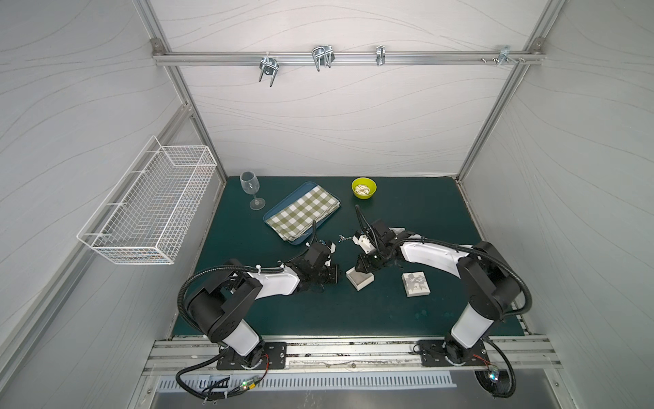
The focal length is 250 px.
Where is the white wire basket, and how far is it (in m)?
(148, 216), 0.700 m
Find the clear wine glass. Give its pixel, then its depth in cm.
(249, 182), 99.7 cm
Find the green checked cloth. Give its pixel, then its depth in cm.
(297, 218), 107.7 cm
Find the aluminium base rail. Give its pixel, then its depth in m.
(166, 357), 0.764 m
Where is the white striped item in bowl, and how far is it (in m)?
(362, 189), 1.153 m
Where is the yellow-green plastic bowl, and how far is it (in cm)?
(371, 184), 116.2 cm
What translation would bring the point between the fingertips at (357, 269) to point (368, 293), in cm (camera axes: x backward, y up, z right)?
2.5, -7.9, 3.6
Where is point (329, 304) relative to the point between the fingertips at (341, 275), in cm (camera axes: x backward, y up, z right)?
5.2, -8.5, -4.4
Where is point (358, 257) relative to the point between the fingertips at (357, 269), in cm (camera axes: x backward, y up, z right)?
9.3, 6.6, -0.4
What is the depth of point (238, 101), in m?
0.958
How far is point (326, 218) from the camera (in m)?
1.069
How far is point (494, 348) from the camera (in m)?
0.722
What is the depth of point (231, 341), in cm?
54.0
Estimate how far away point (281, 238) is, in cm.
99.4
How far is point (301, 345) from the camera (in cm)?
78.4
